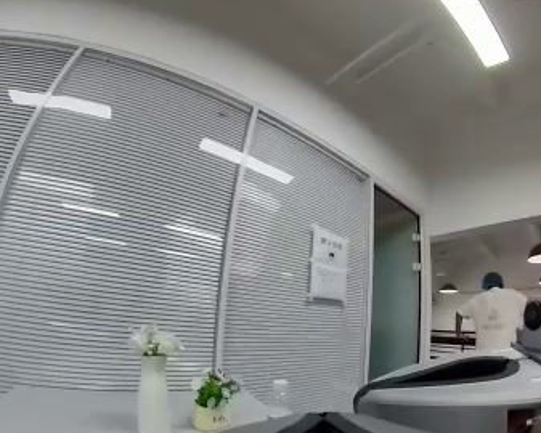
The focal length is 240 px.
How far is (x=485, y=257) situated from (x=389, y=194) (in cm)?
270.5

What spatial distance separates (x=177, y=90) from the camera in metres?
1.480

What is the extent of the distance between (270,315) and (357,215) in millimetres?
1092

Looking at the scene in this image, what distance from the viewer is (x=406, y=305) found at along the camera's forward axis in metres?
2.104

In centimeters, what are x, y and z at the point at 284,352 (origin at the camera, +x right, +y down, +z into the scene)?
(6.1, 76.6, 123.8)

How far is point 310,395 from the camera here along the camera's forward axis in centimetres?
119.1

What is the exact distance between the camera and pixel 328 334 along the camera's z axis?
1411 millimetres

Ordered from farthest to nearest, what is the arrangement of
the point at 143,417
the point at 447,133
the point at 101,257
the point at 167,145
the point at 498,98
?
the point at 447,133 → the point at 498,98 → the point at 167,145 → the point at 101,257 → the point at 143,417

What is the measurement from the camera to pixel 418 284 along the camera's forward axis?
2167 mm

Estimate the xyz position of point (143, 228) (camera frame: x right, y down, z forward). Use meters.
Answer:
(-0.601, 0.034, 1.146)

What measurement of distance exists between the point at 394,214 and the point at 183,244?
215.4 centimetres

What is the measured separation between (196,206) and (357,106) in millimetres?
1952

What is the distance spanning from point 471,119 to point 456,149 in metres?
0.468

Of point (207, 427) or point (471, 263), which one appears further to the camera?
point (471, 263)

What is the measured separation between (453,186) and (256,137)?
7.521 ft

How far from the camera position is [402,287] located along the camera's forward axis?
220.9cm

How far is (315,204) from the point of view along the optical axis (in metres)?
1.714

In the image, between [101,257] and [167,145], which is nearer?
[101,257]

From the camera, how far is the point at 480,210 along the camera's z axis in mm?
2003

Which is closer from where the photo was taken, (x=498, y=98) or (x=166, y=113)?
(x=166, y=113)

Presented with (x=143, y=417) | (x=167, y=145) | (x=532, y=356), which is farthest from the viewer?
(x=167, y=145)

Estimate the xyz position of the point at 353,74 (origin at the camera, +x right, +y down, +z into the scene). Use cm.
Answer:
(80.5, -155.9, 246.4)

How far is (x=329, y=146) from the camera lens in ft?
6.301
